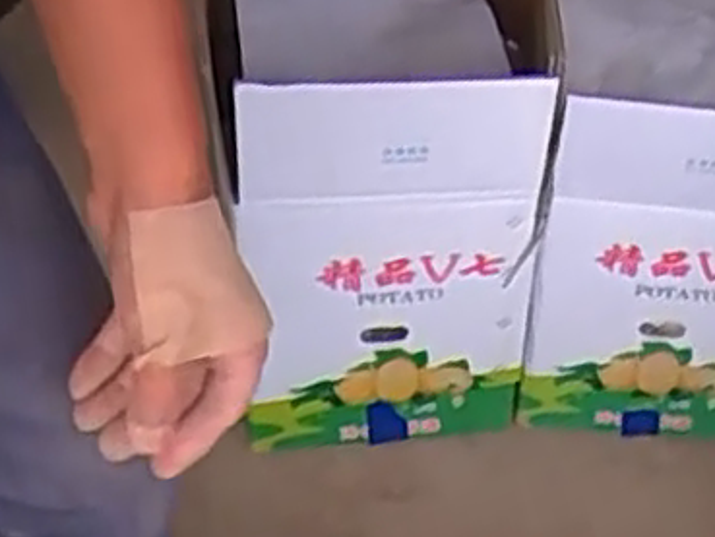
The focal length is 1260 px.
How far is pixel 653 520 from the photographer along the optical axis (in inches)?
50.07

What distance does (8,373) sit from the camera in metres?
0.635

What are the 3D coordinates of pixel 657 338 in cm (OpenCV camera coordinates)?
(29.6, 6.9, 122.1)

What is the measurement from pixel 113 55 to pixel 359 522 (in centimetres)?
88.9

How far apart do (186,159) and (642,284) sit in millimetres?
748

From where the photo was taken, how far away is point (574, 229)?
113.4 cm

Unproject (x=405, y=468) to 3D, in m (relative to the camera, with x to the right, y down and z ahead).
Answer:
(0.052, 0.210, 1.336)

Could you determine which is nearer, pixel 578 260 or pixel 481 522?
pixel 578 260

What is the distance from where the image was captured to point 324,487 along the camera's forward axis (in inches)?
52.44

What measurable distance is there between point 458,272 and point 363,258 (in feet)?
0.297

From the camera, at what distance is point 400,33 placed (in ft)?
3.893

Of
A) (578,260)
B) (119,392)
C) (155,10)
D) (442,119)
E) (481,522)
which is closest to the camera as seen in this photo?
(155,10)

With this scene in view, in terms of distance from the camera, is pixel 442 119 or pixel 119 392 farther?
pixel 442 119

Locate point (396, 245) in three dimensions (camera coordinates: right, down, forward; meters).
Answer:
(0.035, -0.021, 1.134)

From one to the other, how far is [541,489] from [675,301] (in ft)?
0.853

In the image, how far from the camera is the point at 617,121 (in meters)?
1.096

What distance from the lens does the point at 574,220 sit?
1.127m

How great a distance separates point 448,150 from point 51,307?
0.486m

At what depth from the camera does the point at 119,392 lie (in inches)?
24.17

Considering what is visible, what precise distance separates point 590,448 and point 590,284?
0.224 m

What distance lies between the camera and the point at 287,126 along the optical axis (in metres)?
1.086

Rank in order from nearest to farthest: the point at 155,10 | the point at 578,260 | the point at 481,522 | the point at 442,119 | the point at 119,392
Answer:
1. the point at 155,10
2. the point at 119,392
3. the point at 442,119
4. the point at 578,260
5. the point at 481,522

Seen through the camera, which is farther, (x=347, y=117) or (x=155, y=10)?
(x=347, y=117)
